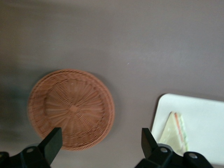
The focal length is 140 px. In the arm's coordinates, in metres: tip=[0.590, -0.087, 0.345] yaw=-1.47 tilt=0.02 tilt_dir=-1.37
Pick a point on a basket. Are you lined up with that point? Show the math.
Basket: at (71, 108)
Where the gripper would land: (106, 87)
Error right in the image ≈ -0.131 m
Error up in the image ≈ -0.085 m
Image right, in the arm's axes = (cos(yaw), sin(yaw)) = (cos(-1.47), sin(-1.47)) = (0.101, -0.995)
Image up, in the arm's axes = (-sin(yaw), cos(yaw)) = (0.995, 0.101)
Move = error right * image right + error up * image up = -0.131 * (0.101, -0.995) + (-0.085) * (0.995, 0.101) = (-0.098, 0.122) m
New position = tip + move = (0.590, -0.087) + (-0.098, 0.122) = (0.492, 0.035) m
Distance to move = sqrt((-0.098)^2 + 0.122^2) = 0.156 m
Lined up (within 0.02 m)? 0.156 >= 0.02, so no
